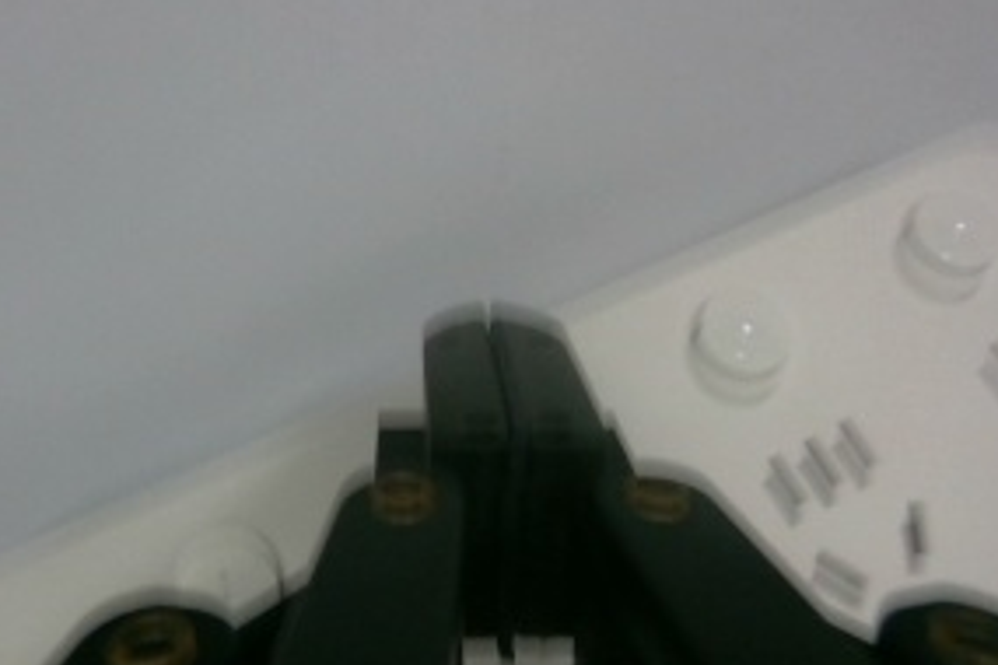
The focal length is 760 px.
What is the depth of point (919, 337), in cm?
12.1
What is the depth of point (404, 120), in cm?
17.0
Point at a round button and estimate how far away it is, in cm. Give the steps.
Position in the image: (950, 229)
Edges: (901, 246), (996, 246)
Span in the image = 996 − 901 = 95 px
Physical span ≈ 1.5 cm
Distance = focal length × physical span / span in the image = 760 × 1.5 / 95 = 12.0 cm
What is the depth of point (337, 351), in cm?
15.1
